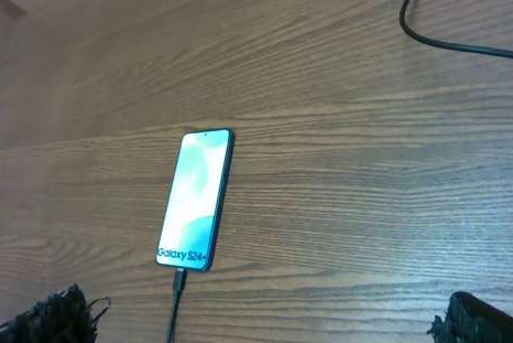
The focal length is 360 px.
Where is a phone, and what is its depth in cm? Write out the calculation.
Pixel: (193, 213)
Edges: (182, 267), (209, 130)
Apparent span = sqrt((209 - 182)^2 + (267 - 130)^2) = 140 px
Actual span: about 15.7 cm
Distance = focal length * actual span / apparent span = 360 * 15.7 / 140 = 40.4 cm
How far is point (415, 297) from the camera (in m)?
0.268
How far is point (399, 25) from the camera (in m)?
0.350
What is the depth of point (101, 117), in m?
0.560
